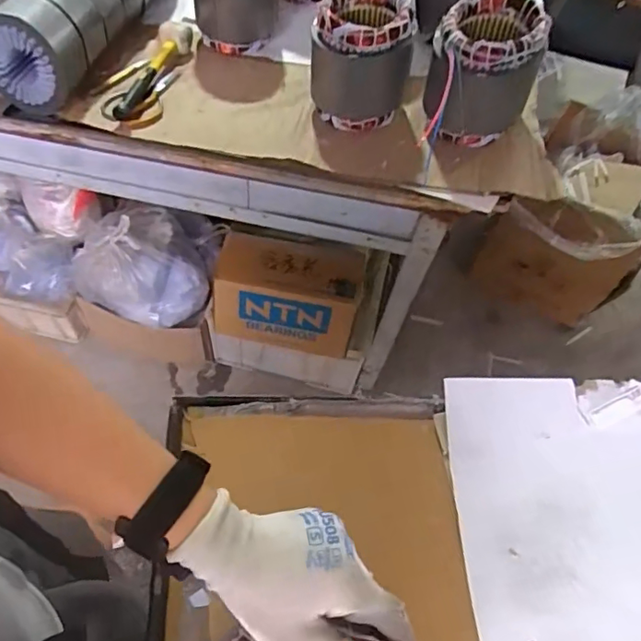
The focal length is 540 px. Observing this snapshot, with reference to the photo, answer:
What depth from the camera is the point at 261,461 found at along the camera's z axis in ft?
1.773

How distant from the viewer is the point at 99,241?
1267 millimetres

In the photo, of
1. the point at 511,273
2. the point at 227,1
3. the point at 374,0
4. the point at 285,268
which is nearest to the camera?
the point at 374,0

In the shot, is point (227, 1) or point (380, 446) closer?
point (380, 446)

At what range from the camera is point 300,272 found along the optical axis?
3.957ft

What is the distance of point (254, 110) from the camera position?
101.5 centimetres

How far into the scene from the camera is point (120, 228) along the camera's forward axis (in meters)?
1.247

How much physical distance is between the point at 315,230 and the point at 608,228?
762 mm

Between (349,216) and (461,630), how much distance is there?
2.408 feet

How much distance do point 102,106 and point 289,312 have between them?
54.0cm

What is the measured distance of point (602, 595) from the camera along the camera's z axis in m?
0.482

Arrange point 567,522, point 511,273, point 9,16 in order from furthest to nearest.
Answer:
point 511,273, point 9,16, point 567,522

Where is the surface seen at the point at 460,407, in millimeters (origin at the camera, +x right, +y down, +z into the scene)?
(141, 92, 574)

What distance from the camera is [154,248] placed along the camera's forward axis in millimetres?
1323

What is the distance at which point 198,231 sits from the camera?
1.455 m

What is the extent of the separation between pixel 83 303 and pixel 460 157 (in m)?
0.997

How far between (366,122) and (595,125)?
956 mm

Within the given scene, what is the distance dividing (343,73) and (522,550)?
732 mm

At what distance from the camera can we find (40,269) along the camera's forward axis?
144.4 centimetres

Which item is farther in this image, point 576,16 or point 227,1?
point 576,16

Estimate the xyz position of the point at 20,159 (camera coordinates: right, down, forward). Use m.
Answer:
(-0.597, -0.316, 1.059)

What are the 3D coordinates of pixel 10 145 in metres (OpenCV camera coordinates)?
(-0.580, -0.325, 0.996)
